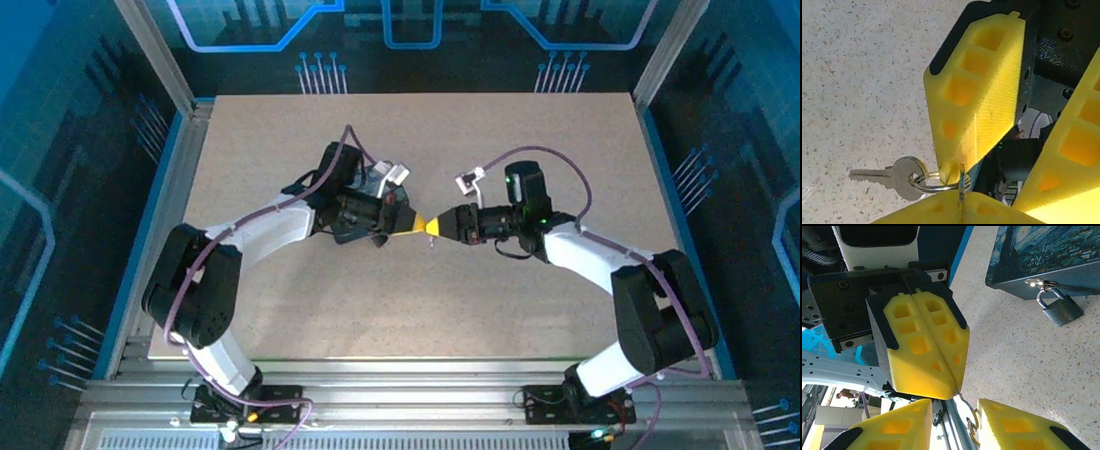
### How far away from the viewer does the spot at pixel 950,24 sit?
43.8 centimetres.

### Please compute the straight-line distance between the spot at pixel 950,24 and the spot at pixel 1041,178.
37.0 centimetres.

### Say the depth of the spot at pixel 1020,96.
14.9 centimetres.

